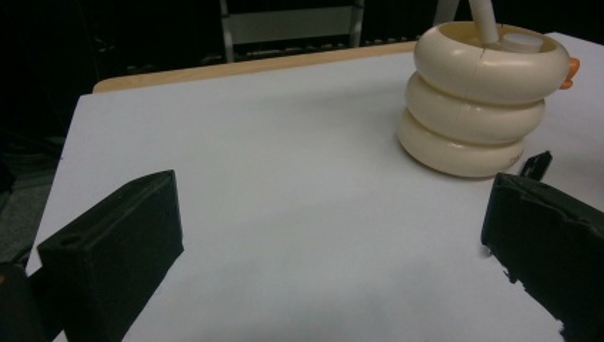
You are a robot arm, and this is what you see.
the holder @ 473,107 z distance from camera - 21.3 cm
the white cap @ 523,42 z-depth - 21.7 cm
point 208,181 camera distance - 24.3 cm
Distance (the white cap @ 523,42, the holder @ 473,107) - 6.0 cm
